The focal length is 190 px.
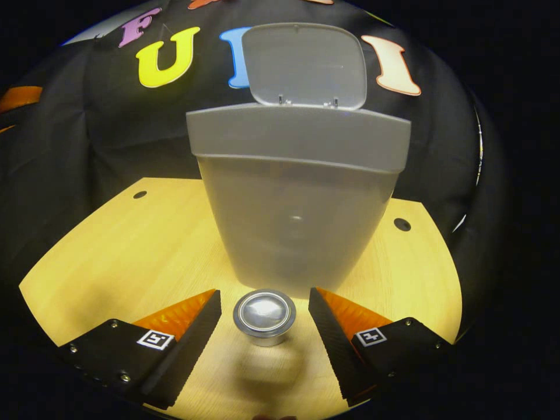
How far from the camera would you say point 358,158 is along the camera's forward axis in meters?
0.123

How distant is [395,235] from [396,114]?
409mm

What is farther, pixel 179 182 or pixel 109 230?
pixel 179 182

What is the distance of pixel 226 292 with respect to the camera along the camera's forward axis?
0.893ft

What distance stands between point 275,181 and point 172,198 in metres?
0.496

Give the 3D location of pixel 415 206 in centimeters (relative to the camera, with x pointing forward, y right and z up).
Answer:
(52.0, 47.5, 1.9)

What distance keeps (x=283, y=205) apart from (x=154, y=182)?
0.693 meters

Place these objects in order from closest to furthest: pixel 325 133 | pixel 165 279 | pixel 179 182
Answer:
pixel 325 133, pixel 165 279, pixel 179 182

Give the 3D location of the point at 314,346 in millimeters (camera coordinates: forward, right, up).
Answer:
(193, 54, -219)

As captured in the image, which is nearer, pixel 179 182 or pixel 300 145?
pixel 300 145

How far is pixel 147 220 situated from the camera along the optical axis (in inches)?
16.47

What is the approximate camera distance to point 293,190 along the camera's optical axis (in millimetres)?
154

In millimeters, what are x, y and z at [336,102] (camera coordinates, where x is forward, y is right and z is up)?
(242, 95, 196)

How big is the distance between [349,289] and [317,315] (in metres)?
0.193

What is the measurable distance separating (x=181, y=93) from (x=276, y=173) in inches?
24.14

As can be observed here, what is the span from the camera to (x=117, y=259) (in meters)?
0.289

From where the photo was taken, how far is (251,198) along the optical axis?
0.169 metres

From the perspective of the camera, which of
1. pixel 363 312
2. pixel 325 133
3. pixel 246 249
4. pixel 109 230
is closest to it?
pixel 363 312

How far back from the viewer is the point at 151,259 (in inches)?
12.29

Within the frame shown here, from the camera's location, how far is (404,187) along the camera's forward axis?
554mm

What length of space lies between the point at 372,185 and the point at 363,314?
0.109m

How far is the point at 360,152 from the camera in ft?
0.391

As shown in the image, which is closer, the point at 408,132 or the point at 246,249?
the point at 408,132
